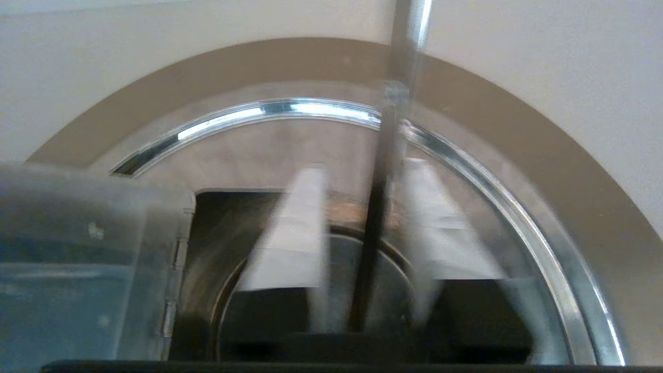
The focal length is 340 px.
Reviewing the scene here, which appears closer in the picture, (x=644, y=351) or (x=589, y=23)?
(x=644, y=351)

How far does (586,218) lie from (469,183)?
0.154 feet

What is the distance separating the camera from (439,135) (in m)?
0.15

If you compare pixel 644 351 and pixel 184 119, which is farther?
pixel 184 119

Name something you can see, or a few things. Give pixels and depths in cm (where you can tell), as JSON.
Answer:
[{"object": "collar", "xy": [544, 155], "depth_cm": 14.5}, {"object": "rod", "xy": [386, 155]}]

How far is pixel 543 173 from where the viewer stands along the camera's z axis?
0.14 m

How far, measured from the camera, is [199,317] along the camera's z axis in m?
0.14

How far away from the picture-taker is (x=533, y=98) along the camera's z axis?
0.529ft

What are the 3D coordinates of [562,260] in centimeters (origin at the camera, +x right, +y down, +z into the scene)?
(9.0, 2.7, 13.0)

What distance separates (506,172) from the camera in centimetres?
14.2

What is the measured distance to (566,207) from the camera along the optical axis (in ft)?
0.45

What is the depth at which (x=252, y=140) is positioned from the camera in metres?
0.16

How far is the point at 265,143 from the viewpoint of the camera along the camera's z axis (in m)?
0.16

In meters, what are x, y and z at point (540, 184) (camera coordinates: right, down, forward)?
(0.088, -0.003, 0.140)

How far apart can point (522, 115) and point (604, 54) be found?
2.53 inches

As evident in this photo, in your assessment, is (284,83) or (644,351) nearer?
(644,351)

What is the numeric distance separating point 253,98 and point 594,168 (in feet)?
0.52

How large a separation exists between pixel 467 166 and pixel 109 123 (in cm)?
17.4
